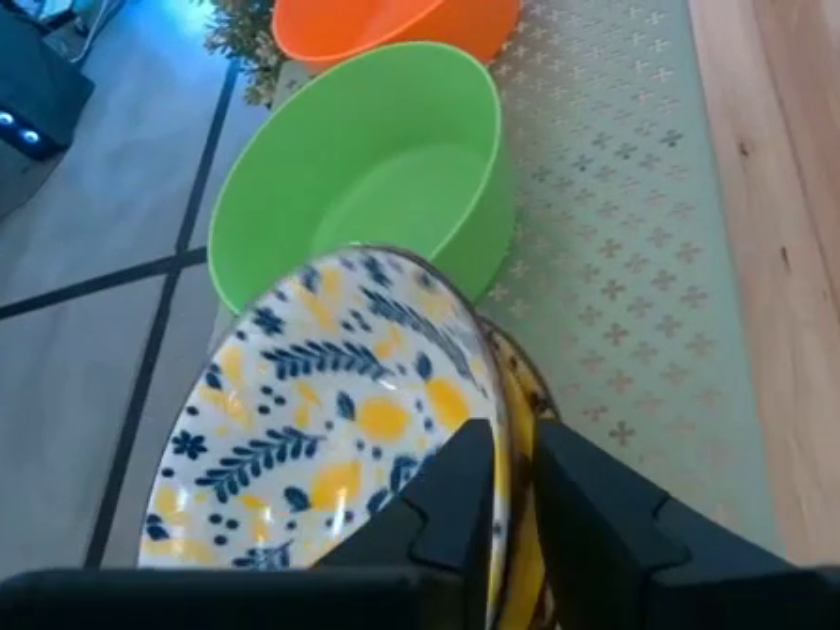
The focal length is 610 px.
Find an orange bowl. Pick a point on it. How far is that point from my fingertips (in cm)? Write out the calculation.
Where the fingertips would meet: at (515, 450), depth: about 11.0 cm
Orange bowl: at (344, 31), depth: about 29.4 cm
Ahead = object depth - fingertip depth = 29.4 - 11.0 = 18.4 cm
Right of the fingertips: about -6.5 cm
Down from the fingertips: about -17.1 cm
Distance = sqrt(ahead^2 + right^2 + down^2) = sqrt(18.4^2 + (-6.5)^2 + (-17.1)^2) = 25.9 cm
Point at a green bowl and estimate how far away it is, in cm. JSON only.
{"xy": [373, 166], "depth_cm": 26.3}
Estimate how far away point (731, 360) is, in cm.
17.2
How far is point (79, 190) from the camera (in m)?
2.39
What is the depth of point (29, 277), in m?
2.28
